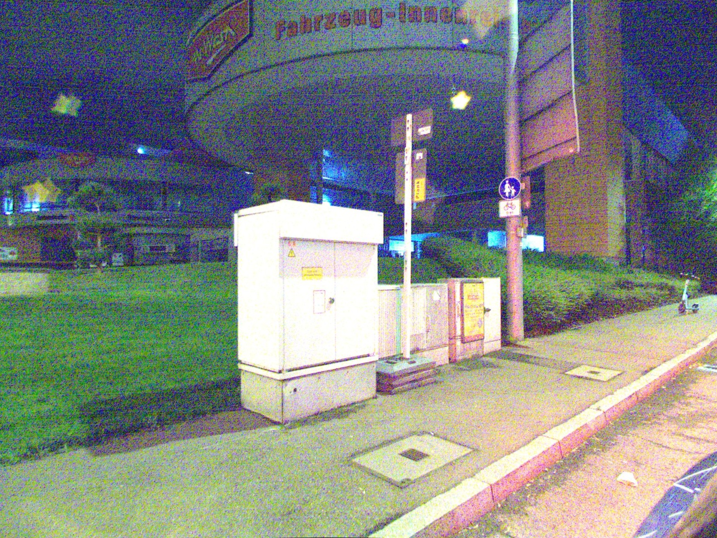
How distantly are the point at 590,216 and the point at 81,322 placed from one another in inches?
1016

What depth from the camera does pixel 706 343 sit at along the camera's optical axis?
8.51 m

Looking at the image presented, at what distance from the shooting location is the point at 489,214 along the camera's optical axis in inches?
1774

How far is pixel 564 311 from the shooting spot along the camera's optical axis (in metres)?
10.2

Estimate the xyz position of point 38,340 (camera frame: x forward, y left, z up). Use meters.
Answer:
(4.93, 3.70, -0.79)

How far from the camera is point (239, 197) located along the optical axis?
2105 inches

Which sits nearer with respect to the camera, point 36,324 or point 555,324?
point 36,324

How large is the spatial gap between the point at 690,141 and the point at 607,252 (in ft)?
44.6

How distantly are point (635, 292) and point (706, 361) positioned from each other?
1088 centimetres

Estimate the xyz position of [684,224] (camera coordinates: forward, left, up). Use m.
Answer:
(30.03, -20.90, 2.74)

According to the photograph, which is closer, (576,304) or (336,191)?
(576,304)

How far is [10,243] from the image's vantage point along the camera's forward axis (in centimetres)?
5173

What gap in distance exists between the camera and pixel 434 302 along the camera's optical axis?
620 cm

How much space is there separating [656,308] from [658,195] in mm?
28202

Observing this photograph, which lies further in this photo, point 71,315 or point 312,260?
point 71,315

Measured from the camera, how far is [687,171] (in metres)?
31.2

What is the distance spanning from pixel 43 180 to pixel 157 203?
12.9 m

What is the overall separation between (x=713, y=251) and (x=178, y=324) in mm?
33950

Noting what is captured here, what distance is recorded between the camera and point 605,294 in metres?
15.7

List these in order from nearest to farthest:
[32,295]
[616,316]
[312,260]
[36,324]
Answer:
1. [312,260]
2. [36,324]
3. [32,295]
4. [616,316]

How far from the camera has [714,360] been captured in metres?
7.56

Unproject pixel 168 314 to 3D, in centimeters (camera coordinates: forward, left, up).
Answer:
(677, 296, -68)

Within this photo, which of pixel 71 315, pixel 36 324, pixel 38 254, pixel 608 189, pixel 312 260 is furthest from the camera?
pixel 38 254
